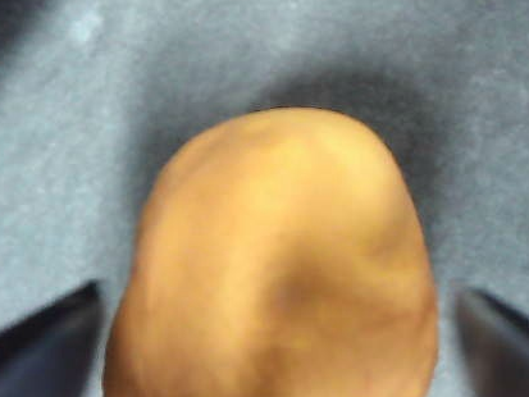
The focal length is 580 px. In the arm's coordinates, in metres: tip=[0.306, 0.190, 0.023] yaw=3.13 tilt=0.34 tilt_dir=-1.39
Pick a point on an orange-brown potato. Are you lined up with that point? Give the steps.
Orange-brown potato: at (277, 319)
Going straight down, the gripper lands at: (280, 294)
Error right in the image ≈ 0.002 m
Error up in the image ≈ 0.007 m (measured in the arm's xy plane; from this camera angle, the point appears below the landing spot)
Image right, in the arm's axes = (cos(yaw), sin(yaw)) = (cos(3.13), sin(3.13)) = (-1.000, 0.012)
Image up, in the arm's axes = (-sin(yaw), cos(yaw)) = (-0.012, -1.000)
Move = error right * image right + error up * image up = 0.002 * (-1.000, 0.012) + 0.007 * (-0.012, -1.000) = (-0.002, -0.007) m
New position = tip + move = (0.306, 0.190) + (-0.002, -0.007) = (0.304, 0.183) m
Length of the move = sqrt((-0.002)^2 + (-0.007)^2) = 0.007 m
Lined up (within 0.02 m)? 0.007 < 0.02, so yes
